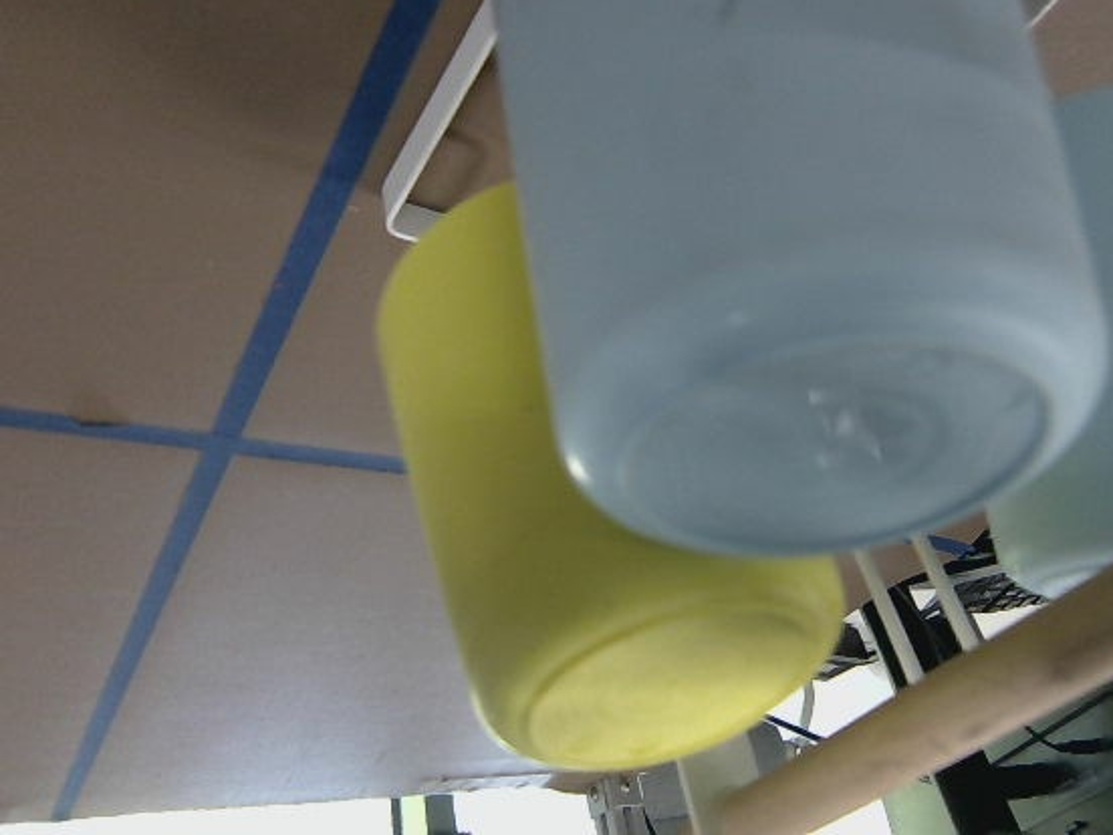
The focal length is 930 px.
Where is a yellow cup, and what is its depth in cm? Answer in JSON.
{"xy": [620, 652], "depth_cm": 12.2}
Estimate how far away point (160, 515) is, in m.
0.347
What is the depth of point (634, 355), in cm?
8.6
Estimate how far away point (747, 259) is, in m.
0.079
